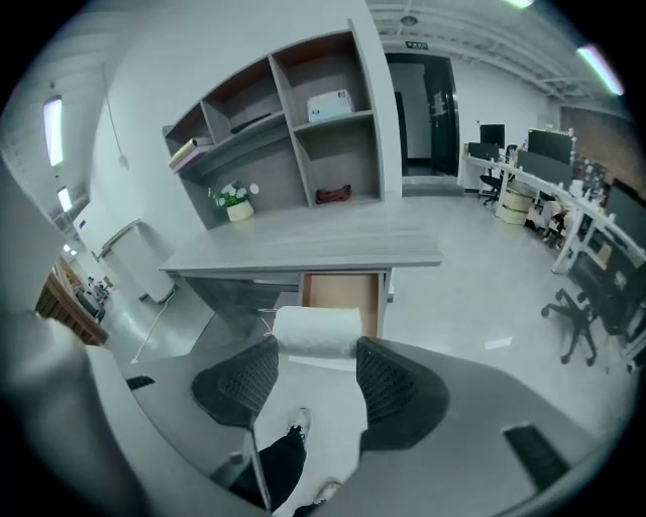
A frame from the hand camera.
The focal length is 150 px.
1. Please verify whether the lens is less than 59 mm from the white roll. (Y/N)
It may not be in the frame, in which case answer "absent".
N.
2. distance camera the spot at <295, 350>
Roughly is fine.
104 mm.
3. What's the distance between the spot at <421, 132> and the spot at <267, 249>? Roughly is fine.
3341 mm.
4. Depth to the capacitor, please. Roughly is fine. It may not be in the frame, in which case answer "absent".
absent
